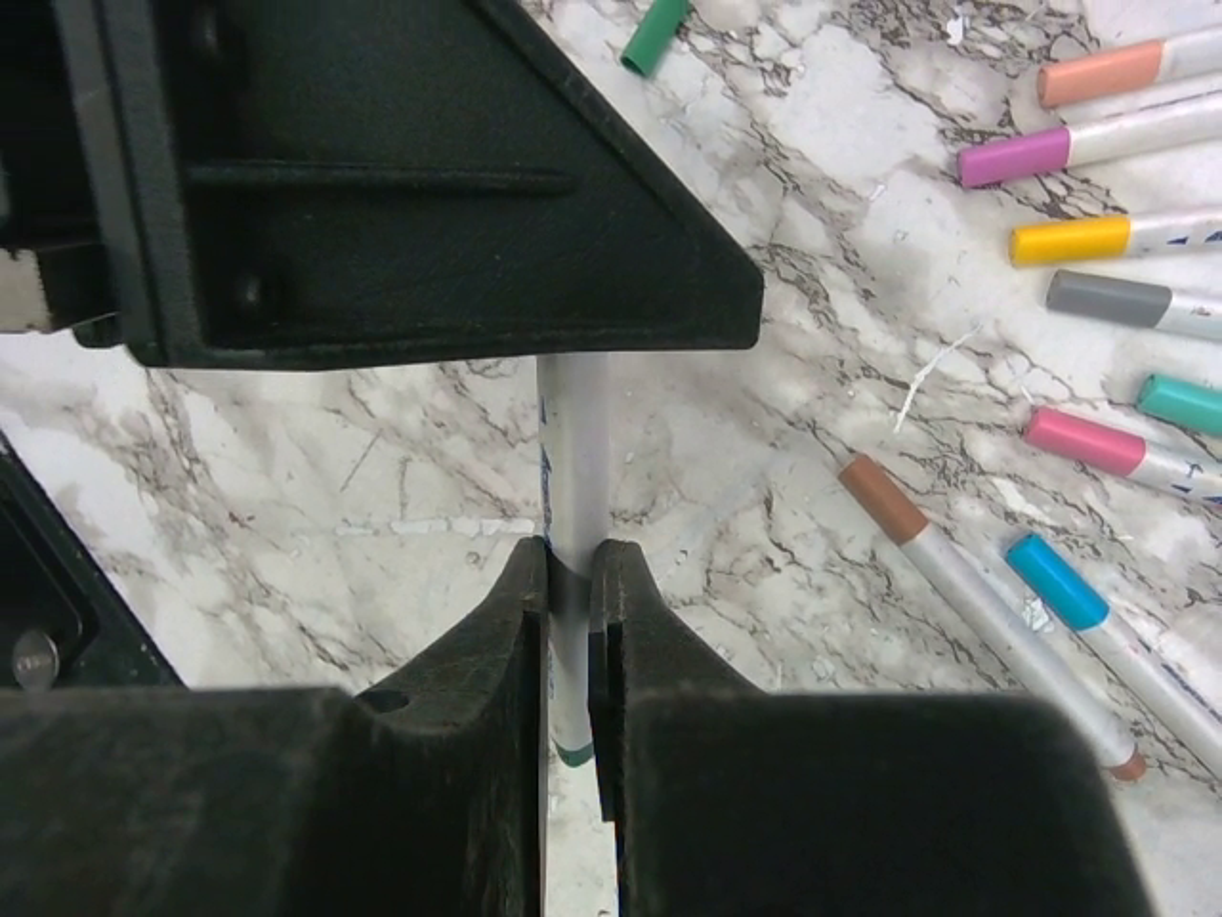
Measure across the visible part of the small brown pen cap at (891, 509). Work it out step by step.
True span ≈ 3.0 cm
Opposite edges: (850, 463), (915, 535)
Apparent span = √((915 - 850)² + (535 - 463)²) = 97 px
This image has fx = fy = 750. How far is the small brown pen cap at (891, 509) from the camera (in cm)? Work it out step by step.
Depth = focal length · true span / apparent span = 750 · 3.0 / 97 = 23.2 cm
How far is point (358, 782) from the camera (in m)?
0.033
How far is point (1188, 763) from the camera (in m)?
0.222
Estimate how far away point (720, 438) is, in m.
0.267
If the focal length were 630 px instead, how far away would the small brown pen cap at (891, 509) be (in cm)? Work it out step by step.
Depth = focal length · true span / apparent span = 630 · 3.0 / 97 = 19.5 cm
